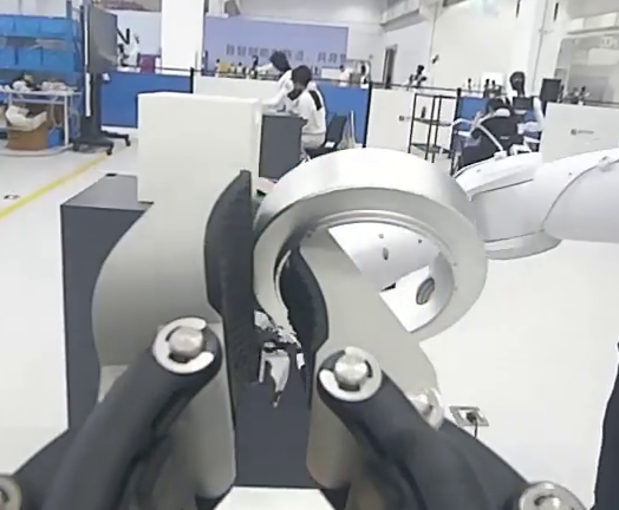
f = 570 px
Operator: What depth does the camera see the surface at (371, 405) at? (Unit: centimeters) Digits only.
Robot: 8.6
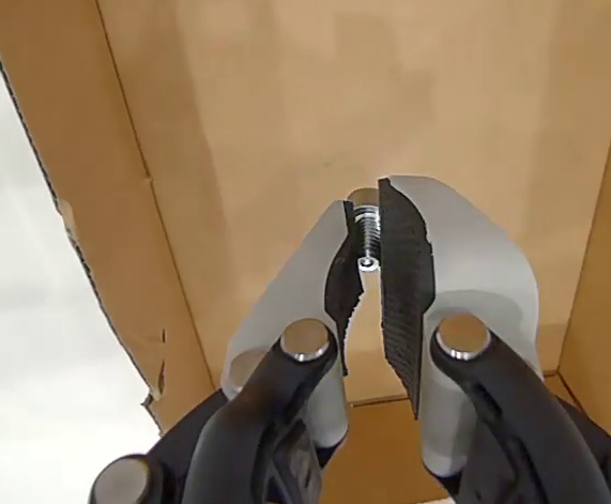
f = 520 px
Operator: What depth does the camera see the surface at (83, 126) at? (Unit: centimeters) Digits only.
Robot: 17.1
